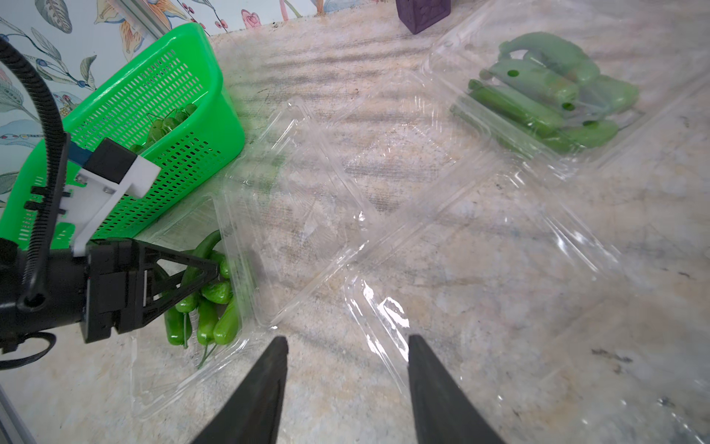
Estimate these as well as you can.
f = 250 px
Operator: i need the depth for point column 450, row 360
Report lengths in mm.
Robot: Looks like 197 millimetres.
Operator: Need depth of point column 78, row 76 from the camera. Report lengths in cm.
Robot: The camera is 52.5 centimetres from point column 78, row 76.
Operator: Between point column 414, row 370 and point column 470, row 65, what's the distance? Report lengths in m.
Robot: Somewhere around 0.334 metres.
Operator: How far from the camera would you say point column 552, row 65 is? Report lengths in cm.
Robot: It's roughly 22.8 centimetres from the lens.
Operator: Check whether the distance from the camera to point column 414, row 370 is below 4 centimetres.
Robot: No.
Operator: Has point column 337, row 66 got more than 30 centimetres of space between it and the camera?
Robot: Yes.
